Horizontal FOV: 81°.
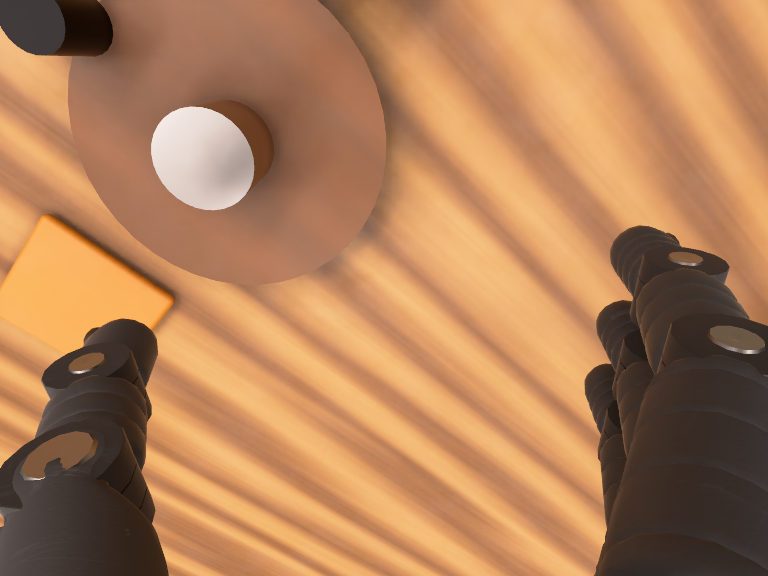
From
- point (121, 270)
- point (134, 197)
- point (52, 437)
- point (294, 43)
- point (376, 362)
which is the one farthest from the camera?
point (376, 362)

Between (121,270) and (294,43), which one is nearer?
(294,43)

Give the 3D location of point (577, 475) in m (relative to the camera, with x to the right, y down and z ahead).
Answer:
(0.164, 0.159, 0.378)

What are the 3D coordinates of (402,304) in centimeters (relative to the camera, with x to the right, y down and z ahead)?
(1.3, 1.1, 30.3)

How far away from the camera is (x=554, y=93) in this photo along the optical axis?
244 millimetres

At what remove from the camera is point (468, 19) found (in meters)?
0.228

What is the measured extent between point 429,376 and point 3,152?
30.0 centimetres

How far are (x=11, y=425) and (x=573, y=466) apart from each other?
1.489 ft

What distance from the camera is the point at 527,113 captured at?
0.814ft

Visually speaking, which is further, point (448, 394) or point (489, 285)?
point (448, 394)

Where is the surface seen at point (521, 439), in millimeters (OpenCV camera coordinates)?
(111, 122, 359)

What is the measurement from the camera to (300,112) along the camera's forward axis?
222 mm

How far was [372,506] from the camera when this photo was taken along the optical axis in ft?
1.295

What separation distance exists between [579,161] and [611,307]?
160mm

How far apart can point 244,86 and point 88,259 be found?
0.154 meters

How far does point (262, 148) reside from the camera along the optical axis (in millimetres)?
208

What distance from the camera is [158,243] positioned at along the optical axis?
0.832 feet

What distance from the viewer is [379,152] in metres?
0.231

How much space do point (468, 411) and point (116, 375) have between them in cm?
28.1

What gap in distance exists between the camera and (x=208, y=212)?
0.805 feet

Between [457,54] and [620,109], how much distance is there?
3.80 inches

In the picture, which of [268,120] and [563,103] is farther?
[563,103]

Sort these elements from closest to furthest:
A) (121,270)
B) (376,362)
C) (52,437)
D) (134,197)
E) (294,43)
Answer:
(52,437) → (294,43) → (134,197) → (121,270) → (376,362)
